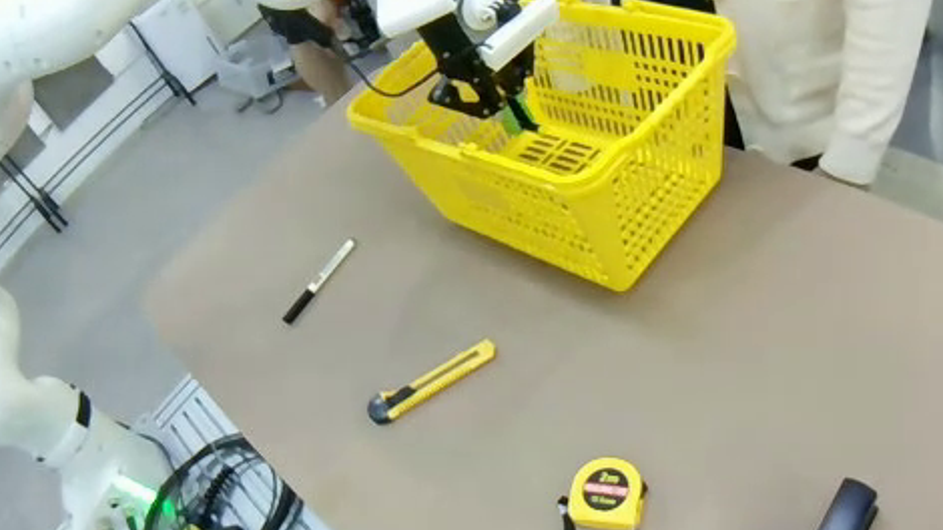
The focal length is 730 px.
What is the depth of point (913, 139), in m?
1.910
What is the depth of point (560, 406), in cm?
67.1
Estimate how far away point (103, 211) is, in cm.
327.4
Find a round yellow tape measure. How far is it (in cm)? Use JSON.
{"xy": [608, 488], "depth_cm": 58.3}
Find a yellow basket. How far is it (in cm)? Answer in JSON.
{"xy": [590, 195], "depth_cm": 57.0}
